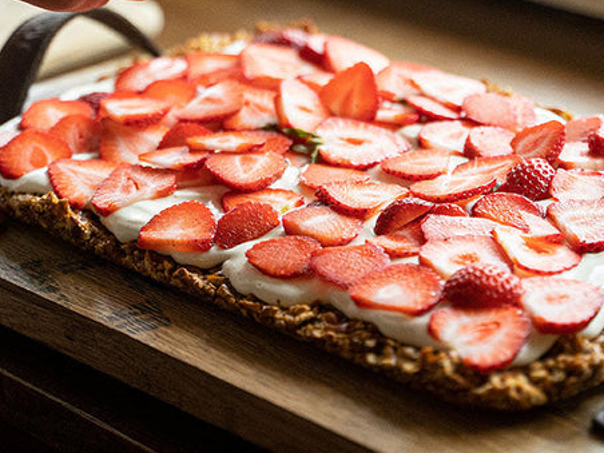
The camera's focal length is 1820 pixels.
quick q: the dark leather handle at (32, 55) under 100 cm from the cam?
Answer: Yep.
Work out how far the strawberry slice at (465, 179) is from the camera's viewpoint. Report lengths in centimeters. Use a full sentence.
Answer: As far as I can tell, the strawberry slice at (465, 179) is 77.9 cm from the camera.
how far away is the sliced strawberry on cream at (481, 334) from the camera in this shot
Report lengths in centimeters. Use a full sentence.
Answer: The sliced strawberry on cream at (481, 334) sits 68.7 cm from the camera.
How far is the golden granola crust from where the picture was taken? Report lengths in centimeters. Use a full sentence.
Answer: The golden granola crust has a depth from the camera of 71.6 cm.
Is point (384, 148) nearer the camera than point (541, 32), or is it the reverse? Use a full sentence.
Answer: Measured from the camera, the closer of point (384, 148) and point (541, 32) is point (384, 148).
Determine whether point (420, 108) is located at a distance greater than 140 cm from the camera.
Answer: Nope.
